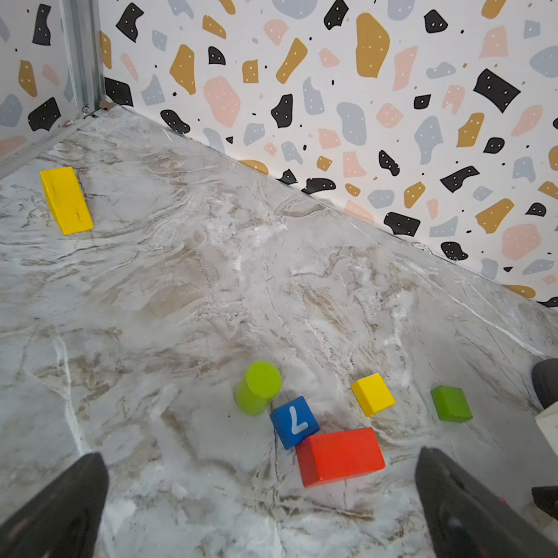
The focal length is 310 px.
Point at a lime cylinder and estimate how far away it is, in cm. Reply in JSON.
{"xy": [258, 388], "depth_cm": 24.2}
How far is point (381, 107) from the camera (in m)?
0.422
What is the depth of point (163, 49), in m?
0.437
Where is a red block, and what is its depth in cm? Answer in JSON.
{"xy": [339, 456], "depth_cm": 24.0}
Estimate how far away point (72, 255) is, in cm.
30.4
